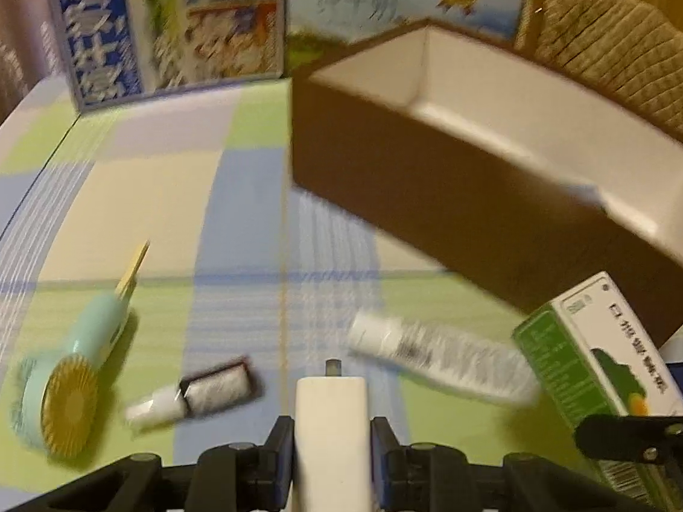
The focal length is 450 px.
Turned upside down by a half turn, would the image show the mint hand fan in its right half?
yes
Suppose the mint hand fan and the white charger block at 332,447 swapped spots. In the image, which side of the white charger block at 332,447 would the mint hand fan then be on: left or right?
right
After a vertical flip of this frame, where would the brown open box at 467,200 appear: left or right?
right
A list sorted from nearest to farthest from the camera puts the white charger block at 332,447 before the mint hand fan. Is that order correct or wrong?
correct
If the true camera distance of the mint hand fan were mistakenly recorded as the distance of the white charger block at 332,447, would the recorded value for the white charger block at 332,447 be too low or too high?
too high
